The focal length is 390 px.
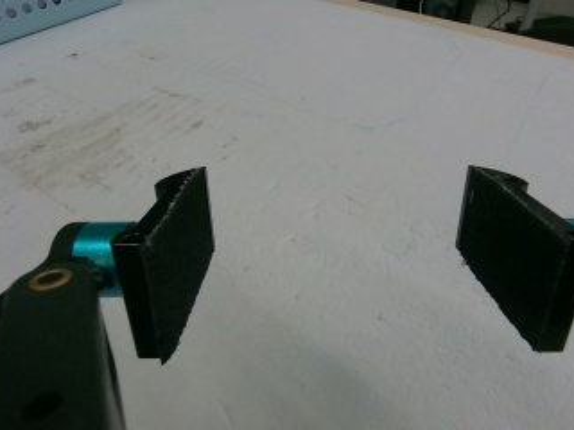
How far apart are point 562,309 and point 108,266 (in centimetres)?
9.2

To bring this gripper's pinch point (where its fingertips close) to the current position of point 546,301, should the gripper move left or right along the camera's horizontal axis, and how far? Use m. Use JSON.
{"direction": "right", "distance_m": 0.038}

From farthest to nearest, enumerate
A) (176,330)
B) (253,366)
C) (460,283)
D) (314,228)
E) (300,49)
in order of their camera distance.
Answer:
1. (300,49)
2. (314,228)
3. (460,283)
4. (253,366)
5. (176,330)

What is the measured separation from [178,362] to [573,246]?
0.14m

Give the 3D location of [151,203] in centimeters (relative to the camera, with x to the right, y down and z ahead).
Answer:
(-7.7, -0.7, 22.5)

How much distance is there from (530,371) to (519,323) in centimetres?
8.9

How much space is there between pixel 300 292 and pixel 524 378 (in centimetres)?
9.7

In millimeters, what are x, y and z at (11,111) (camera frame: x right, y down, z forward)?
(-206, -77, 299)

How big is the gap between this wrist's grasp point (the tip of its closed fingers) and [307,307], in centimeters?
7.2

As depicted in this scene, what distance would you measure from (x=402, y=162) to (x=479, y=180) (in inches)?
5.87

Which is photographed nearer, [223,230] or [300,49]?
[223,230]

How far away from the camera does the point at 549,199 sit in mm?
214

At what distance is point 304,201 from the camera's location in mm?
221

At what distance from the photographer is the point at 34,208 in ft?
0.74

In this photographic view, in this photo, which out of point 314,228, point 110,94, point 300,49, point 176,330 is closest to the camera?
point 176,330

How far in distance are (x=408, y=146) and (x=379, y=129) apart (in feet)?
0.08

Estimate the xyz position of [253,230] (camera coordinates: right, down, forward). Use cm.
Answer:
(-1.7, 0.8, 20.8)

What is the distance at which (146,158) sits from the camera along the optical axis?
25.4 cm

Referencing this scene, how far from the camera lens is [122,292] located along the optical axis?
0.252 ft

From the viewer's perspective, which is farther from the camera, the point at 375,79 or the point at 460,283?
the point at 375,79

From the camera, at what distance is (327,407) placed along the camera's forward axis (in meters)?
0.14

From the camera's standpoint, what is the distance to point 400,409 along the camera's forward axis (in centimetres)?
14.3

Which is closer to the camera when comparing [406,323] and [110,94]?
[406,323]

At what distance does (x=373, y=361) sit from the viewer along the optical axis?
6.16 inches

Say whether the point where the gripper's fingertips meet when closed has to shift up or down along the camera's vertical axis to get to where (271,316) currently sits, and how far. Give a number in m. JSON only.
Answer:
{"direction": "down", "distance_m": 0.038}

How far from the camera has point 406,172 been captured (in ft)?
0.77

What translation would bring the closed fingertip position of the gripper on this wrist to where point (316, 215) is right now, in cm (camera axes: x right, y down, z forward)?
(0.2, -0.6, 10.1)
